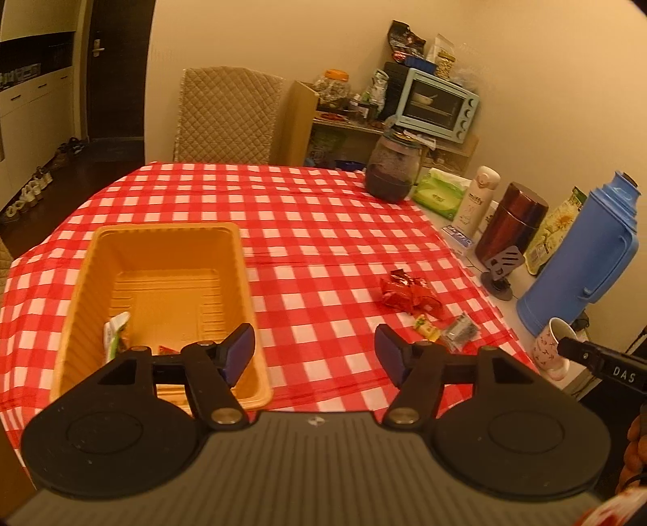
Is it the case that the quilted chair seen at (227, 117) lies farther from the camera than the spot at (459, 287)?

yep

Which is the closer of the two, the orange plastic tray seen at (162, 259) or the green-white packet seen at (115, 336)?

green-white packet

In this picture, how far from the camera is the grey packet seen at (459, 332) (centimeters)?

41

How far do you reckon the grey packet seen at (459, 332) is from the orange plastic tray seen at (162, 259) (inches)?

18

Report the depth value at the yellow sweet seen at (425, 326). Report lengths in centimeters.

42

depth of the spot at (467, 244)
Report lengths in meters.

0.62

